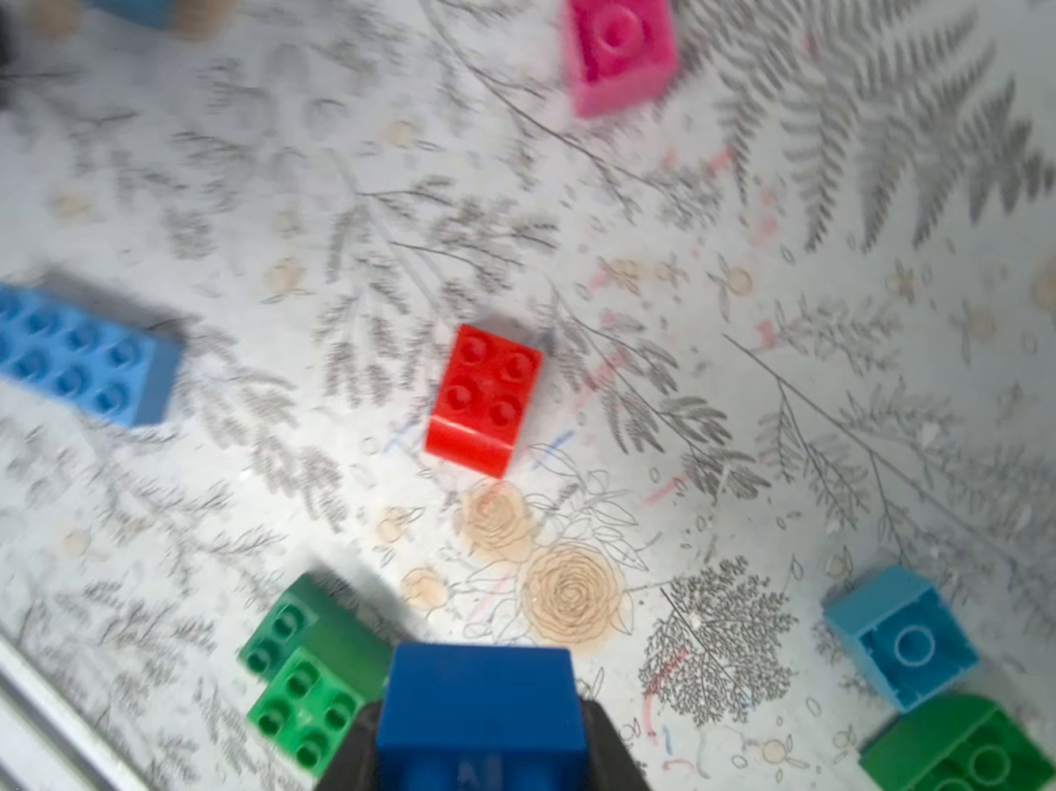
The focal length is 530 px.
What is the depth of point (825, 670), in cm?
20.6
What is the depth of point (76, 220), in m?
0.210
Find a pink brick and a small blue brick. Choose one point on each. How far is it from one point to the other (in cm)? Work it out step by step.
Pink brick: at (615, 24), depth ~ 17.5 cm
Small blue brick: at (77, 358), depth ~ 19.4 cm
Gap in the image plane ~ 21.6 cm
Depth gap = 19.4 - 17.5 = 1.9 cm
Straight-line distance = sqrt(gap in the image plane**2 + depth gap**2) = sqrt(21.6**2 + 1.9**2) = 21.7 cm
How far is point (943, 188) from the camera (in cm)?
19.1
